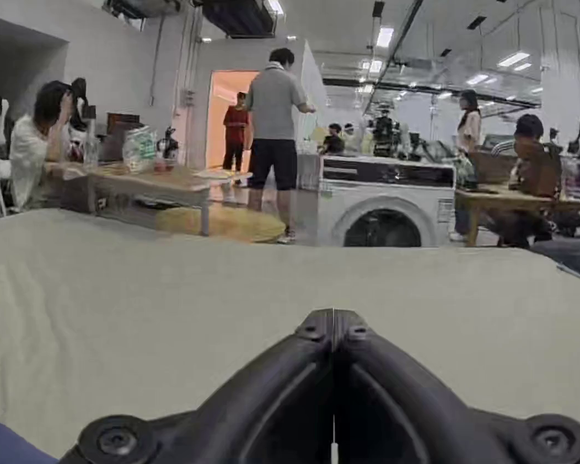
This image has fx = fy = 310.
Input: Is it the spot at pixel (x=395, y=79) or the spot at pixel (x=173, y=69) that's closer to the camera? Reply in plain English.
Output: In this photo, of the spot at pixel (x=395, y=79) and the spot at pixel (x=173, y=69), the one closer to the camera is the spot at pixel (x=173, y=69).
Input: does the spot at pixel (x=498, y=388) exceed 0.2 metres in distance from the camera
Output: Yep
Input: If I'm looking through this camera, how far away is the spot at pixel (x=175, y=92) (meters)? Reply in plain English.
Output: The depth of the spot at pixel (x=175, y=92) is 5.52 metres.
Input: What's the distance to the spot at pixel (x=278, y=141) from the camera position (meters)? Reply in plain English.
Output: From the viewpoint of this photo, the spot at pixel (x=278, y=141) is 2.56 metres away.
